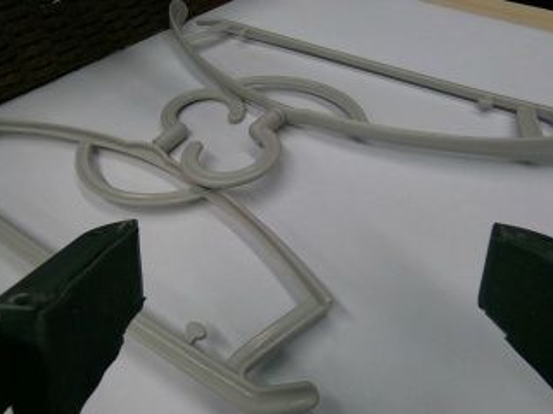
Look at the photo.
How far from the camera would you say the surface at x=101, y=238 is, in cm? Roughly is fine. It's 8 cm away.
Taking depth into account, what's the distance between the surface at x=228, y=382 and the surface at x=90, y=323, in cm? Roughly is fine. 11 cm or so.
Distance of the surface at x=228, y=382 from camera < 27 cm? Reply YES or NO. YES
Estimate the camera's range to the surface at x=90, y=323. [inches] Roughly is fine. About 3 in.
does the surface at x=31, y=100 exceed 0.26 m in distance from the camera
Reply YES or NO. YES
